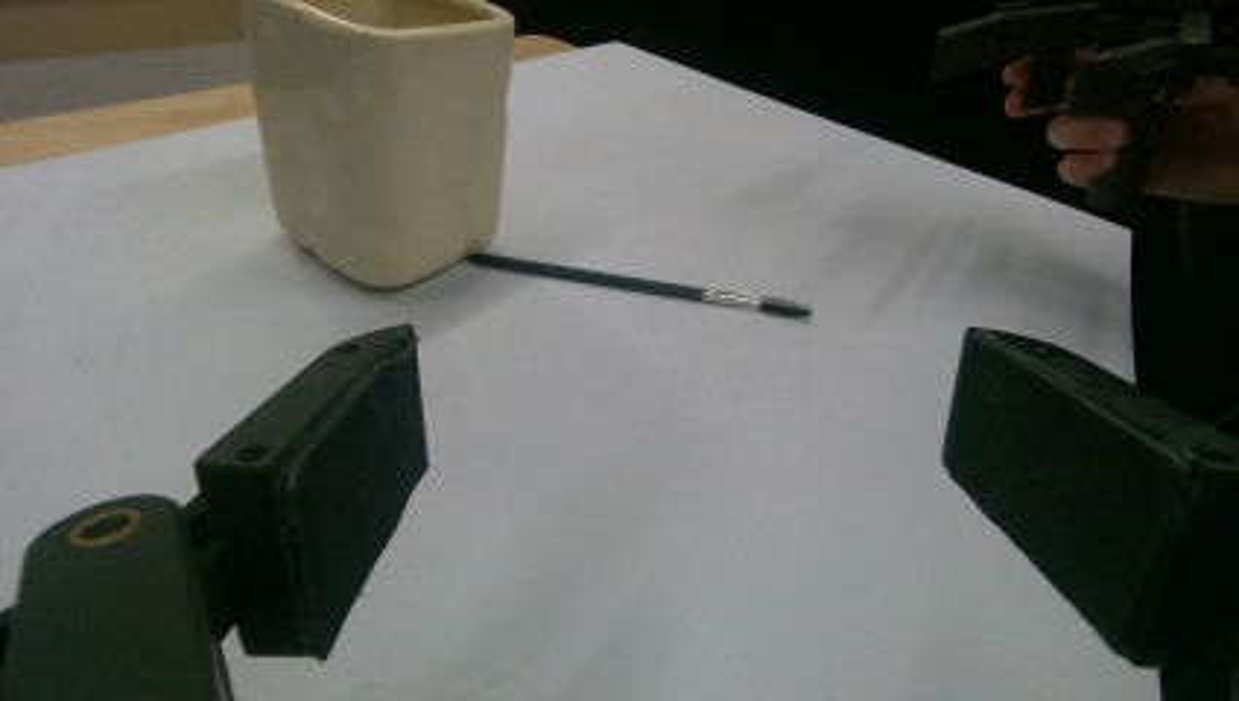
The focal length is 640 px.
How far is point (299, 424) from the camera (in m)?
0.070
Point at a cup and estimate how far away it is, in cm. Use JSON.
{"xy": [381, 71], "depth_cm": 21.3}
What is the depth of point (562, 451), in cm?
22.8
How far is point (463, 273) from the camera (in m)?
0.300
